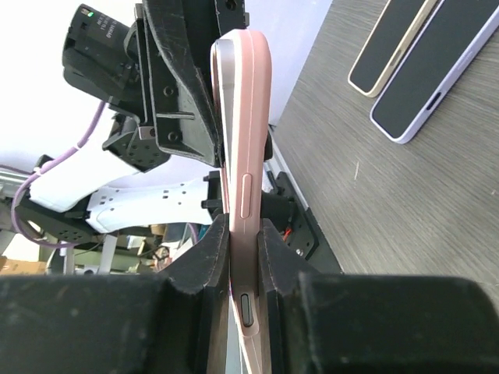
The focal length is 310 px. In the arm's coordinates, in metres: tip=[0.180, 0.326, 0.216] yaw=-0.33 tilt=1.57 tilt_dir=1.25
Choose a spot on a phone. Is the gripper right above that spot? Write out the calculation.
Phone: pixel (460, 27)
Going straight down, the gripper lands: right of the picture
Offset right in the picture ~ 0.084 m, ignoring height (the point only appears left of the landing spot because of the viewpoint)
Offset up in the picture ~ 0.213 m
Picture right, in the arm's axes = (cos(yaw), sin(yaw)) = (cos(-0.33), sin(-0.33)) = (0.946, -0.324)
Picture up, in the arm's axes = (-sin(yaw), cos(yaw)) = (0.324, 0.946)
Move = offset right * picture right + offset up * picture up = 0.084 * (0.946, -0.324) + 0.213 * (0.324, 0.946) = (0.148, 0.174) m
Goal = tip + move = (0.180, 0.326) + (0.148, 0.174) = (0.328, 0.500) m
Length of the move = sqrt(0.148**2 + 0.174**2) = 0.228 m
Lined up (within 0.02 m)? 0.228 >= 0.02, so no
